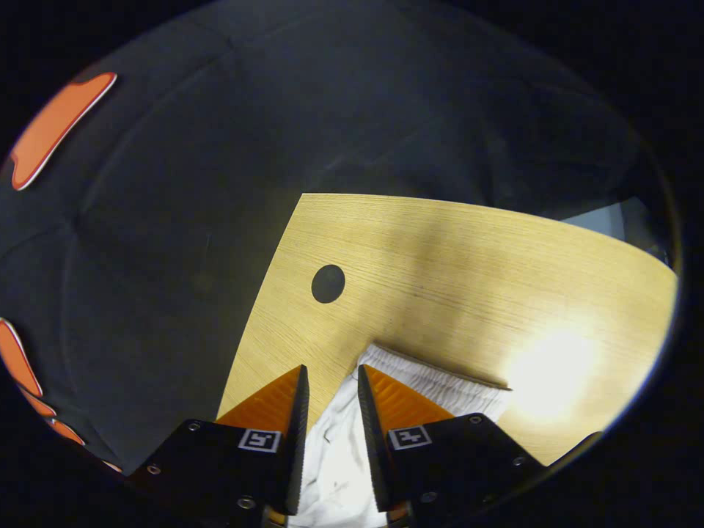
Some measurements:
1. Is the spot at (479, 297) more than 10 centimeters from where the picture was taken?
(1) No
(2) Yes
(2) Yes
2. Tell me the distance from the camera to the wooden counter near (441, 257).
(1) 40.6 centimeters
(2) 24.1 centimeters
(2) 24.1 centimeters
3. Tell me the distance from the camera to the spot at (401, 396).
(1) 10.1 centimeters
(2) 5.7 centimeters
(1) 10.1 centimeters
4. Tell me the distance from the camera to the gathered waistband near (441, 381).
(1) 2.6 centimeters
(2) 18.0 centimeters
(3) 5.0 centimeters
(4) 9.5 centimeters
(2) 18.0 centimeters
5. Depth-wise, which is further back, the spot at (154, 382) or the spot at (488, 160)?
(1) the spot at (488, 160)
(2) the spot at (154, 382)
(1) the spot at (488, 160)
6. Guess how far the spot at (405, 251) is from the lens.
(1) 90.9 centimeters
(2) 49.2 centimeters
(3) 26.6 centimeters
(3) 26.6 centimeters
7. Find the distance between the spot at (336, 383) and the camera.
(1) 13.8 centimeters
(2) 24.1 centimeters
(2) 24.1 centimeters
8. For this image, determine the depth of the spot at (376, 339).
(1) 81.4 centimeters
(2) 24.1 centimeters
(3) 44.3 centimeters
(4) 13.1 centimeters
(2) 24.1 centimeters
